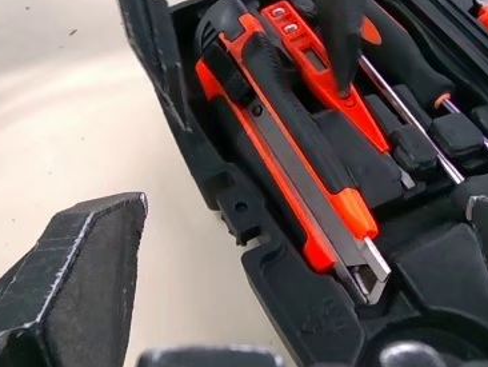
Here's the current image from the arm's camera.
Is the screwdriver at x=270, y=127 small enough across to fit a 1.7 inches opening? Write 1 for yes and 0 for no.
1
Please tell me the depth of the screwdriver at x=270, y=127 as seen from the camera. (Unit: inches) Just the number.
8.8
